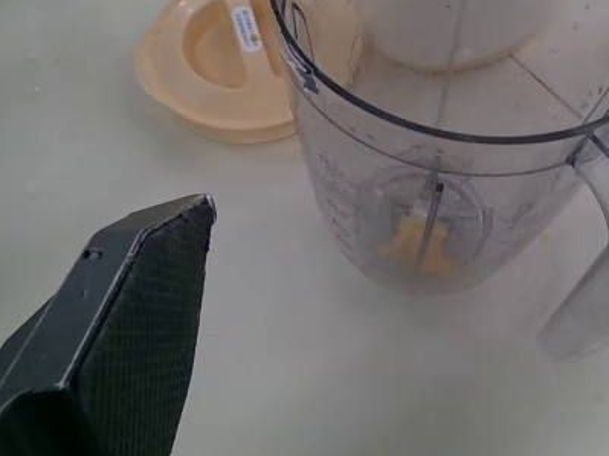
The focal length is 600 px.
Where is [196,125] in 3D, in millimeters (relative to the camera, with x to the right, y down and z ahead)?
(-61, -58, 345)

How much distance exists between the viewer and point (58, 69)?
38.7cm

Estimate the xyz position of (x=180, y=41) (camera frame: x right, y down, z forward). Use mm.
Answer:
(-74, -112, 362)

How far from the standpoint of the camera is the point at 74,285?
2.77 inches

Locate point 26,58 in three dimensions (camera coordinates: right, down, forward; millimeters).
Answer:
(-176, -108, 392)

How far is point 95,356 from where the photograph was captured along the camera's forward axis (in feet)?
0.21

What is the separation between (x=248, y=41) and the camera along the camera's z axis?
35.9cm

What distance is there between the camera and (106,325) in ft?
0.21

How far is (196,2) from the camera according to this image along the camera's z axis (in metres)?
0.38

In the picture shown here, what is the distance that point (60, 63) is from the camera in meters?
0.39

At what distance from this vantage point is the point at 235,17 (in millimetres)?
368

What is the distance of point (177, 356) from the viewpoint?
85 millimetres
